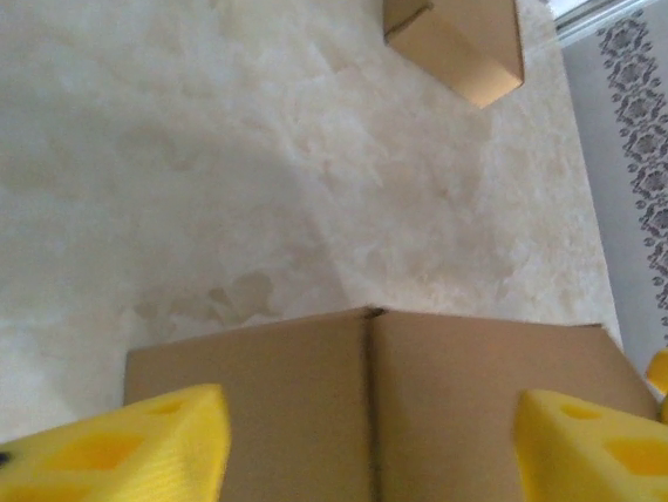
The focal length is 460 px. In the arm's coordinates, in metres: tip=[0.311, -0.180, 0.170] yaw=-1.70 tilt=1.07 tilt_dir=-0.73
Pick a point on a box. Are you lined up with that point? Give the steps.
Box: pixel (449, 6)
Spot straight below the gripper: (110, 406)
Offset right in the image ≈ 0.181 m
Offset up in the image ≈ 0.313 m
Image right, in the arm's axes = (cos(yaw), sin(yaw)) = (cos(-1.70), sin(-1.70)) = (-0.129, -0.992)
Image up, in the arm's axes = (-sin(yaw), cos(yaw)) = (0.992, -0.129)
Move = offset right * image right + offset up * image up = 0.181 * (-0.129, -0.992) + 0.313 * (0.992, -0.129) = (0.287, -0.220) m
Target = tip + move = (0.311, -0.180) + (0.287, -0.220) = (0.598, -0.400) m
Length of the move = sqrt(0.287^2 + (-0.220)^2) = 0.362 m
Lined up (within 0.02 m)? 0.362 >= 0.02, so no
